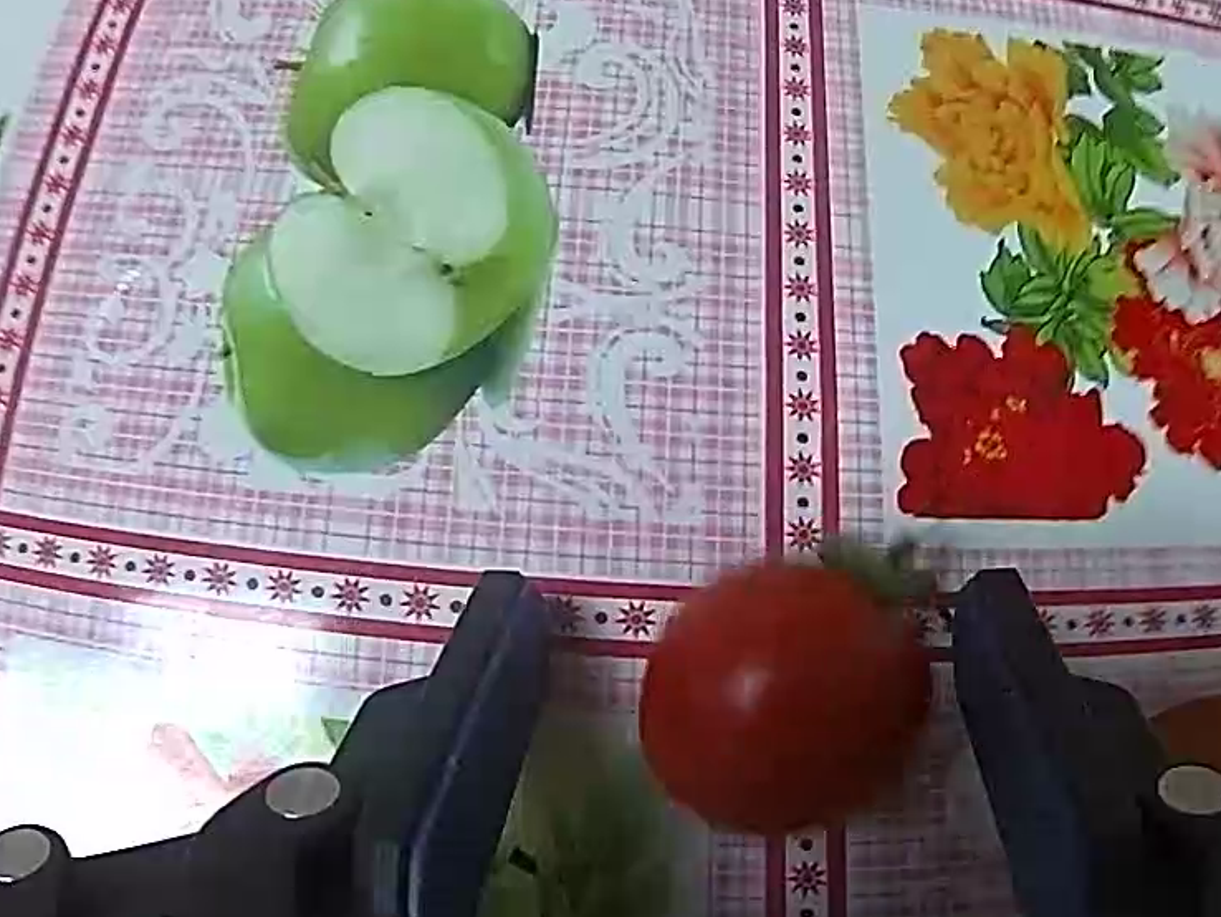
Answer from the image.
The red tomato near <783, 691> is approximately 1.3 inches in width.
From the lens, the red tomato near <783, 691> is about 4.0 inches away.
